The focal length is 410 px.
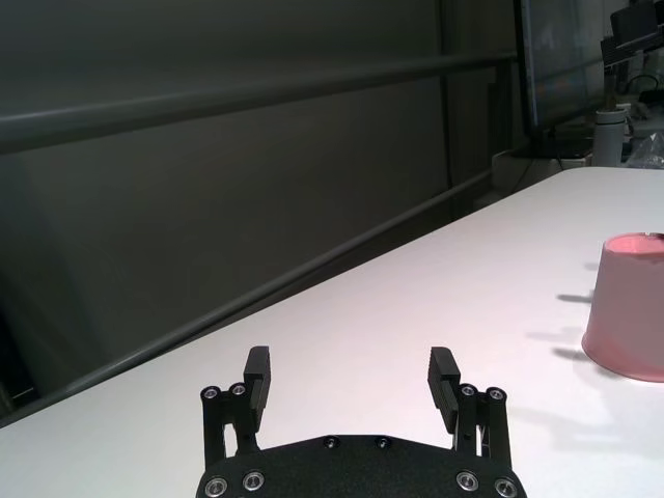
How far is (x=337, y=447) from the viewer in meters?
0.108

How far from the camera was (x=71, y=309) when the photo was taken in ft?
2.338

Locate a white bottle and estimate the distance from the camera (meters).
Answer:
(610,135), 1.008 meters

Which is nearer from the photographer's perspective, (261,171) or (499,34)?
(261,171)

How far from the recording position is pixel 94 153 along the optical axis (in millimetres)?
698

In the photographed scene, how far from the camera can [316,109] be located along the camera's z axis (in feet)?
3.373

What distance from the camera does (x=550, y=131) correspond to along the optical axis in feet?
4.186

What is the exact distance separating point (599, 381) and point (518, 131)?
4.410 ft

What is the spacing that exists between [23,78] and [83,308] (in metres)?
0.387

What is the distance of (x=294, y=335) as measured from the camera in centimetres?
38.2

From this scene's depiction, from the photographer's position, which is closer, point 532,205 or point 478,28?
point 532,205

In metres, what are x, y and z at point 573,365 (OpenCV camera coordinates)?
(0.175, 0.084, 0.288)

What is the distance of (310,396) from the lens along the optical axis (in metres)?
0.300

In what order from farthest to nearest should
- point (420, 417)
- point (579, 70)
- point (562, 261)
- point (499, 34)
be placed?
point (499, 34)
point (579, 70)
point (562, 261)
point (420, 417)

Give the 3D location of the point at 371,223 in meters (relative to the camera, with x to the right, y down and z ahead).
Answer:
(0.133, -0.076, 1.254)

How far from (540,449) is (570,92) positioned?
1183 millimetres

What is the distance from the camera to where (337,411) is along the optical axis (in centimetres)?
28.3

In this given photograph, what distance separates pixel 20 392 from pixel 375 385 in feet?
2.333
